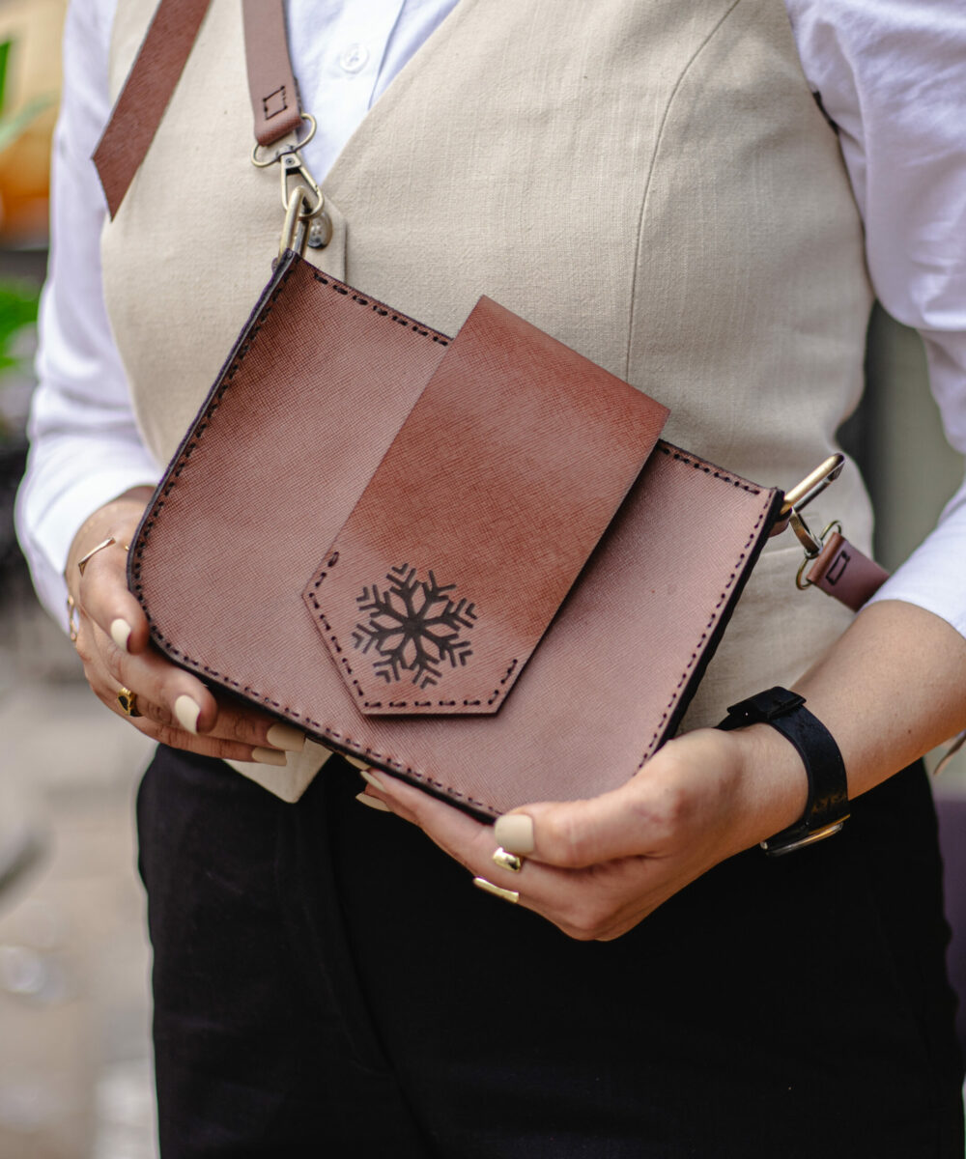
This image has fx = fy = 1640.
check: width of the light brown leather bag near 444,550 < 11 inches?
yes
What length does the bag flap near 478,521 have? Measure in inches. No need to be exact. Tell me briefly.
around 6 inches
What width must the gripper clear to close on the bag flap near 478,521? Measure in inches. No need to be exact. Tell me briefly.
Approximately 3 inches.
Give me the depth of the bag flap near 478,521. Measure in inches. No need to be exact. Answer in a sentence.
It's 24 inches away.
